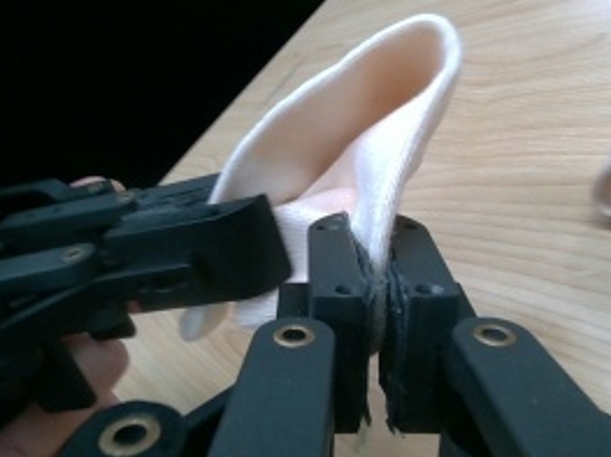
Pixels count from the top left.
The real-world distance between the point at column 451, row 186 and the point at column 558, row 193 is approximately 53mm.
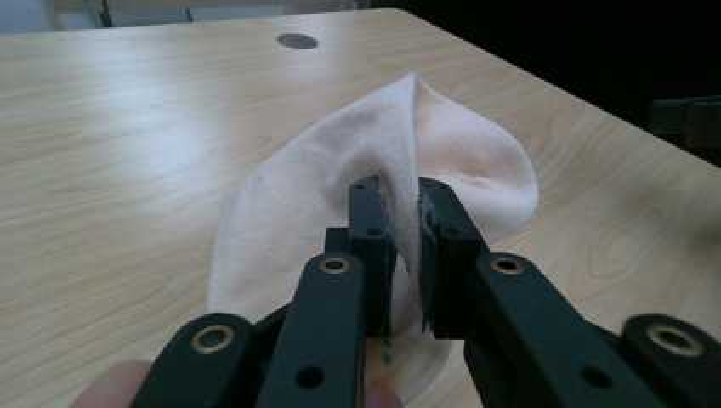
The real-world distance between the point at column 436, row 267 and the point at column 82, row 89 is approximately 332mm.
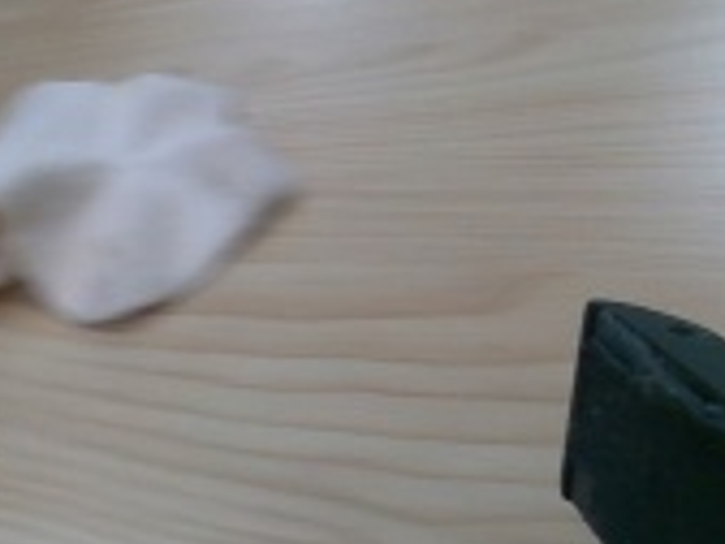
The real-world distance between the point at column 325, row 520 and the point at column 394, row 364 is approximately 40mm.
